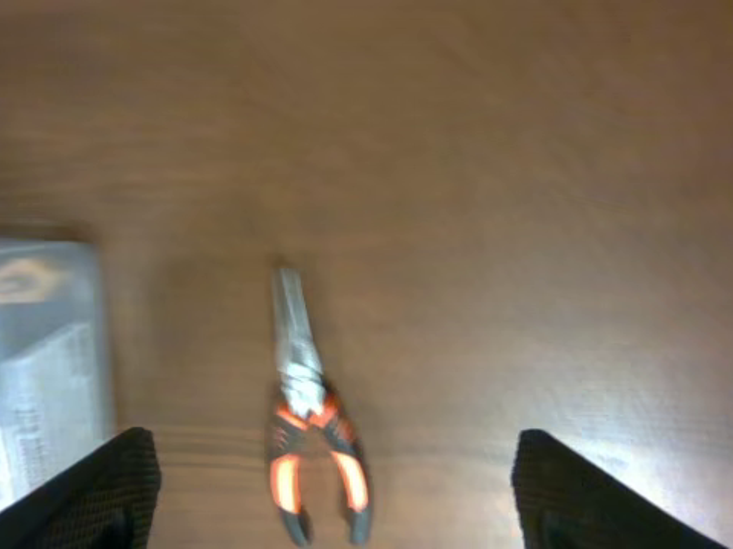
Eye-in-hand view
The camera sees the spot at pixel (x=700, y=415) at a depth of 273 millimeters.
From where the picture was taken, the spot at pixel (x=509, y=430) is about 282 millimeters away.
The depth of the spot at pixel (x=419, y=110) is 250 millimeters.
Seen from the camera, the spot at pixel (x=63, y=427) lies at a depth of 250 millimeters.
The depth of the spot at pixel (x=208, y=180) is 264 millimeters.
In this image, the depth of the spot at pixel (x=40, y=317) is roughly 233 millimeters.
